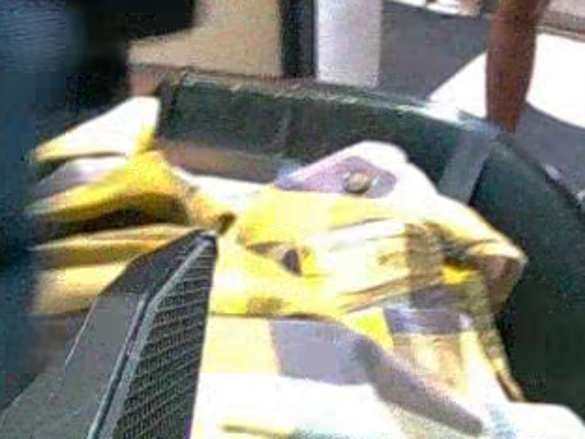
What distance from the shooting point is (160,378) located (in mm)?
90

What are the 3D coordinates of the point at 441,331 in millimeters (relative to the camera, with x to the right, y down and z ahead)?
(55, 41, 284)

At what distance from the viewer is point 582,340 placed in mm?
365

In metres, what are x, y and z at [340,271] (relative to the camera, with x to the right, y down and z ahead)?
(0.019, 0.019, 0.292)

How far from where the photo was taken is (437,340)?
0.279 metres

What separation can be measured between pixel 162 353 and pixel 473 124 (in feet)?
1.093

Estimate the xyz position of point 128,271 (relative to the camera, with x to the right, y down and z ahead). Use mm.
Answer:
(-21, 6, 101)

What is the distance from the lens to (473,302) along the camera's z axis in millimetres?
300

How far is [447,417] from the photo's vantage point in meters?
0.221

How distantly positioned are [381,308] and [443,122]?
0.510 feet

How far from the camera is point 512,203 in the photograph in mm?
382

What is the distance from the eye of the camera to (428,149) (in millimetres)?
408

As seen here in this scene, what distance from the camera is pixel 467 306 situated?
298 mm

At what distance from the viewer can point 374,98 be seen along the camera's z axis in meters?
0.430
